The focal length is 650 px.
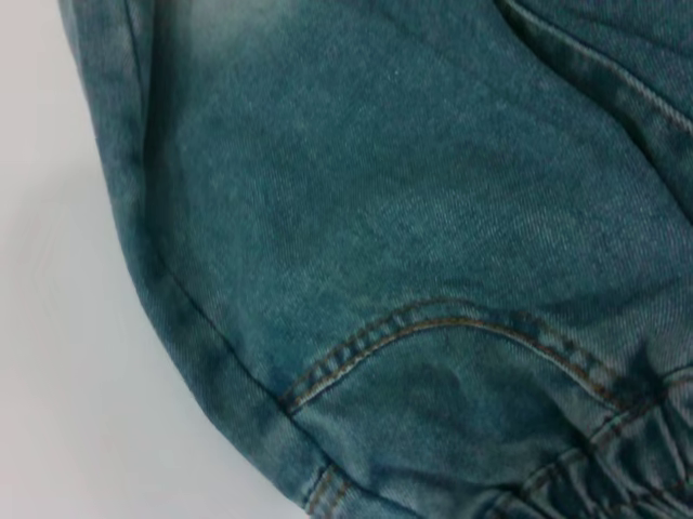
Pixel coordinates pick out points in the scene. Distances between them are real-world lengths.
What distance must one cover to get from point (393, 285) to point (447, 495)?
0.258 feet

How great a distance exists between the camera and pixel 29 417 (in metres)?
0.265

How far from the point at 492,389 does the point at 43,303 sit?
18.3 cm

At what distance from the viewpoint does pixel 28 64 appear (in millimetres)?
292

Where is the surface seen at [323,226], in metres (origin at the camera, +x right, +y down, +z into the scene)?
(-0.011, -0.013, 0.243)

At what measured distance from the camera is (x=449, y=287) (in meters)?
0.233

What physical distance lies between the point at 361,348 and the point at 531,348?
2.35 inches

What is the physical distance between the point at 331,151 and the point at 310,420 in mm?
101

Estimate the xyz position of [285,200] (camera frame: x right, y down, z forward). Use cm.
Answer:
(-2.6, -2.3, 24.7)

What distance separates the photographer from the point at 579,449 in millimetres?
229

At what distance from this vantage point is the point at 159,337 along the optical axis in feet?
0.834

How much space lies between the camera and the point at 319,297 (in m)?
0.240

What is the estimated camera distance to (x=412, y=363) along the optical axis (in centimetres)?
23.7

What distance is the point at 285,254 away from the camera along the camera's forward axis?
0.799 feet

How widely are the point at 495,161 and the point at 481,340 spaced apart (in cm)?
6.4

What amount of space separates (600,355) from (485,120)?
9.1 cm

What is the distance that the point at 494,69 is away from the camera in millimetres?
238

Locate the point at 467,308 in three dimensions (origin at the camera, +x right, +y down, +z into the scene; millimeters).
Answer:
(40, 17, 234)
